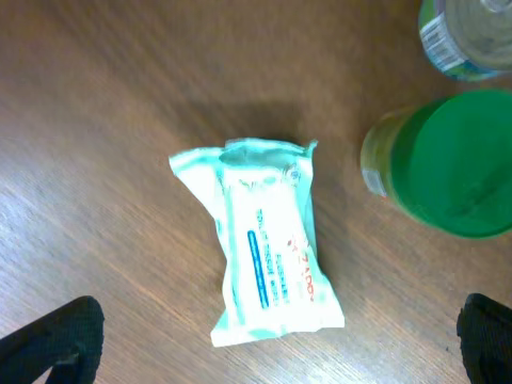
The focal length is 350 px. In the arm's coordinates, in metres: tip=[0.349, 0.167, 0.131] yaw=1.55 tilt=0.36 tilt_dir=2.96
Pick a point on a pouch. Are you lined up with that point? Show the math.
Pouch: pixel (268, 240)
Where the gripper would land: (280, 232)
Error right in the image ≈ -0.007 m
Error up in the image ≈ -0.005 m
Image right, in the arm's axes = (cos(yaw), sin(yaw)) = (cos(1.55), sin(1.55)) = (0.021, 1.000)
Image up, in the arm's axes = (-sin(yaw), cos(yaw)) = (-1.000, 0.021)
Move = error right × image right + error up × image up = -0.007 × (0.021, 1.000) + (-0.005) × (-1.000, 0.021) = (0.005, -0.007) m
New position = tip + move = (0.349, 0.167) + (0.005, -0.007) = (0.354, 0.160) m
Length of the move = √(0.005² + (-0.007)²) = 0.009 m
Lined up (within 0.02 m)? 0.009 < 0.02, so yes
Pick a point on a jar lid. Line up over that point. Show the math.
Jar lid: pixel (474, 160)
Where the gripper would land: (280, 232)
Error right in the image ≈ 0.084 m
Error up in the image ≈ 0.043 m
Image right, in the arm's axes = (cos(yaw), sin(yaw)) = (cos(1.55), sin(1.55)) = (0.021, 1.000)
Image up, in the arm's axes = (-sin(yaw), cos(yaw)) = (-1.000, 0.021)
Move = error right × image right + error up × image up = 0.084 × (0.021, 1.000) + 0.043 × (-1.000, 0.021) = (-0.041, 0.085) m
New position = tip + move = (0.349, 0.167) + (-0.041, 0.085) = (0.308, 0.252) m
Length of the move = √((-0.041)² + 0.085²) = 0.094 m
Lined up to begin with (within 0.02 m)? 0.094 ≥ 0.02, so no
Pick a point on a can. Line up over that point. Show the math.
Can: pixel (490, 32)
Where the gripper would land: (280, 232)
Error right in the image ≈ 0.119 m
Error up in the image ≈ 0.114 m
Image right, in the arm's axes = (cos(yaw), sin(yaw)) = (cos(1.55), sin(1.55)) = (0.021, 1.000)
Image up, in the arm's axes = (-sin(yaw), cos(yaw)) = (-1.000, 0.021)
Move = error right × image right + error up × image up = 0.119 × (0.021, 1.000) + 0.114 × (-1.000, 0.021) = (-0.112, 0.121) m
New position = tip + move = (0.349, 0.167) + (-0.112, 0.121) = (0.237, 0.288) m
Length of the move = √((-0.112)² + 0.121²) = 0.165 m
Lined up to begin with (within 0.02 m)? 0.165 ≥ 0.02, so no
